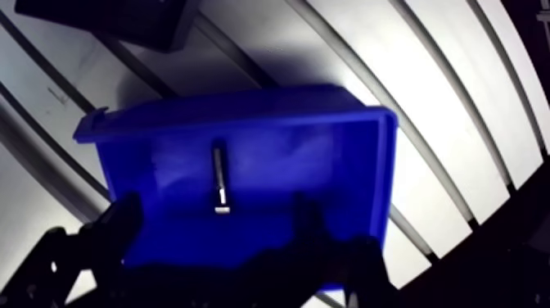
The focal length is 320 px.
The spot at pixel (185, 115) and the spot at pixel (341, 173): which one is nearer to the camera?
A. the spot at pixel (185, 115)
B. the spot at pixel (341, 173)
A. the spot at pixel (185, 115)
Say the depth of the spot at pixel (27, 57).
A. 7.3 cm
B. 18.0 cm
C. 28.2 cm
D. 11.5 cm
B. 18.0 cm
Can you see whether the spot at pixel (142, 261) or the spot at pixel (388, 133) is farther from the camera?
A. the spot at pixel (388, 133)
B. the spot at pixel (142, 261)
B. the spot at pixel (142, 261)
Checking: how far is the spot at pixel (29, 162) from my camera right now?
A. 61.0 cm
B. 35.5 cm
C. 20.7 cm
C. 20.7 cm
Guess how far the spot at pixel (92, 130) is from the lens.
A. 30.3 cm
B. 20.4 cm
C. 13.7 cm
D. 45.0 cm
C. 13.7 cm
